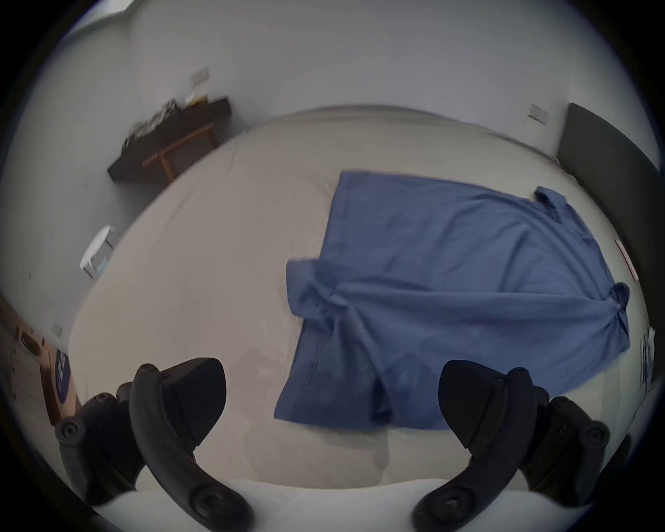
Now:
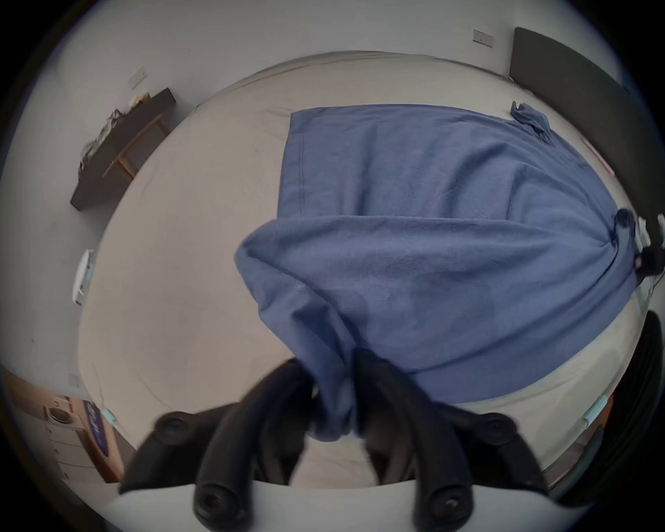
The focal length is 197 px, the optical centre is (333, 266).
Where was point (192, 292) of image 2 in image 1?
hidden
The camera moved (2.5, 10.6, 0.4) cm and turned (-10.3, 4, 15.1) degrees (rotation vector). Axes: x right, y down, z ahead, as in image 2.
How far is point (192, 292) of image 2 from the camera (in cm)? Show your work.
Match in image 1: hidden, so can't triangulate
Estimated depth ≈ 14.8 cm
